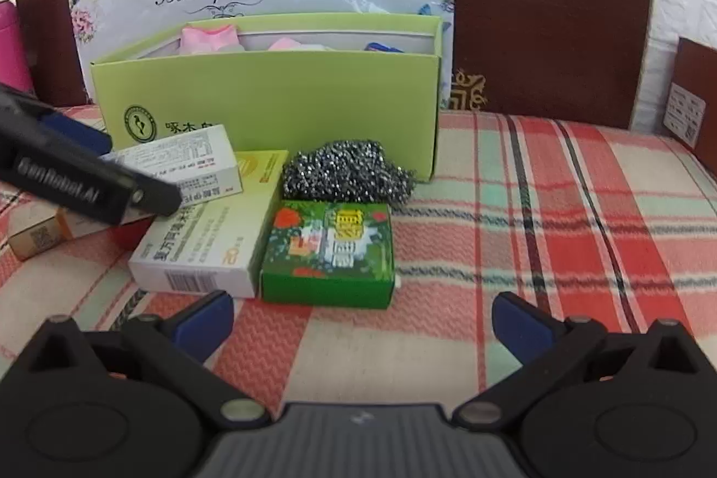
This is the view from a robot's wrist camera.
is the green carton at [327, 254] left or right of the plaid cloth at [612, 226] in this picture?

left

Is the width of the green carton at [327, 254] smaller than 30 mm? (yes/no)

no

